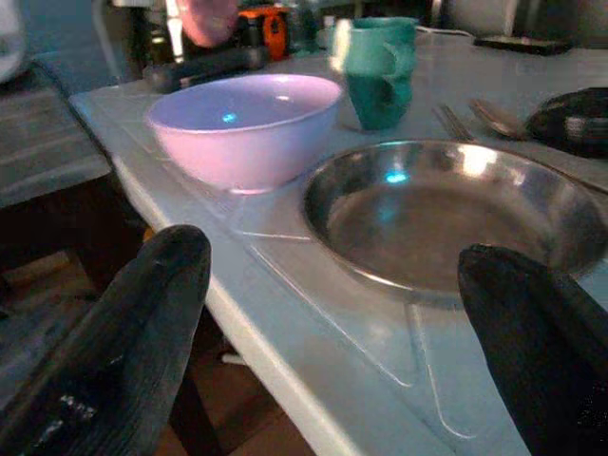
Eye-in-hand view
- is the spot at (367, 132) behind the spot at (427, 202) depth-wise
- yep
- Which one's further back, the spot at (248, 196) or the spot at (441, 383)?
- the spot at (248, 196)
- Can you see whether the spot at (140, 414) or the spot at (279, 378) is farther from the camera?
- the spot at (279, 378)
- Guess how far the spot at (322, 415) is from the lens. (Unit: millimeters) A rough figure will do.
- ~150 millimetres
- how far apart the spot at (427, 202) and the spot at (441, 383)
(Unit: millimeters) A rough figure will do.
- ~132 millimetres
